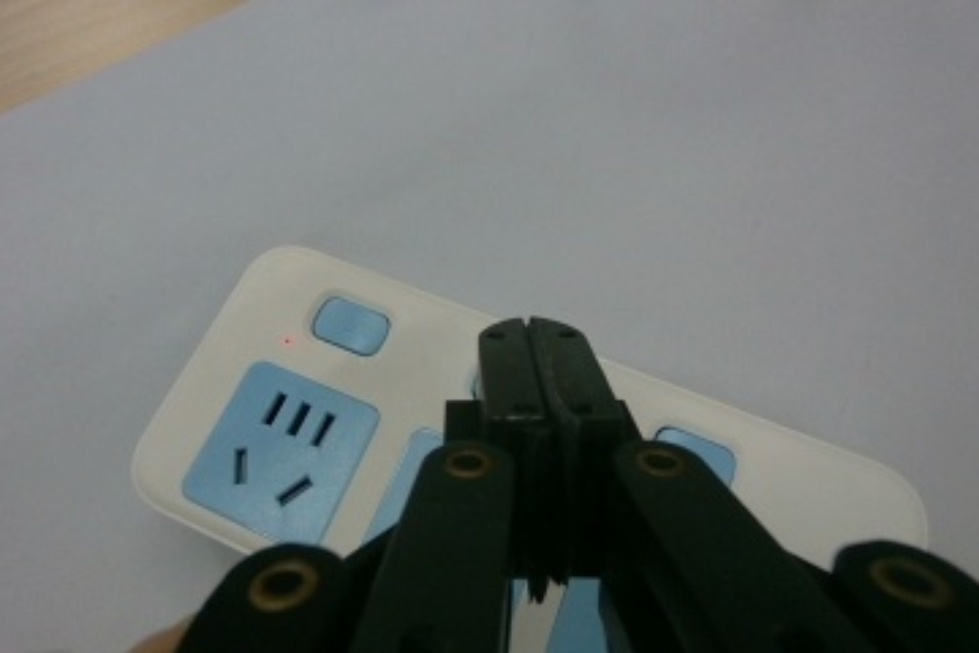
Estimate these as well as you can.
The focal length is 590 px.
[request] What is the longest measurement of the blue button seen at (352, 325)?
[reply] 1.7 centimeters.
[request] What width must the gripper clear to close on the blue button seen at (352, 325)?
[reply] 1.1 centimeters.
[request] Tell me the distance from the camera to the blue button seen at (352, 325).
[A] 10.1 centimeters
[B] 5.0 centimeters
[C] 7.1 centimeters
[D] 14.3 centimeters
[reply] [D] 14.3 centimeters
